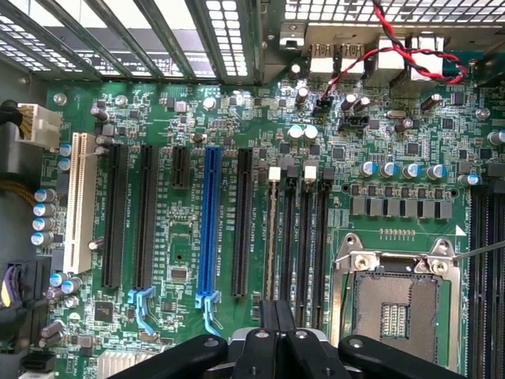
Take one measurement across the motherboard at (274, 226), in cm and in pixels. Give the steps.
Physical size ≈ 26.6 cm
Endpoints: (51, 230), (470, 223)
Apparent size = sqrt((470 - 51)^2 + (230 - 223)^2) = 419 px
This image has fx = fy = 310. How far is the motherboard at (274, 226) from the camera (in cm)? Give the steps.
Depth = focal length * physical size / apparent size = 310 * 26.6 / 419 = 19.7 cm
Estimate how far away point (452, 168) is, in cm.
19.2
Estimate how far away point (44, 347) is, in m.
0.198
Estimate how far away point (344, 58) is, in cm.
18.2
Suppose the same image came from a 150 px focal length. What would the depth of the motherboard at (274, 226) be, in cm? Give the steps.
Depth = focal length * physical size / apparent size = 150 * 26.6 / 419 = 9.5 cm
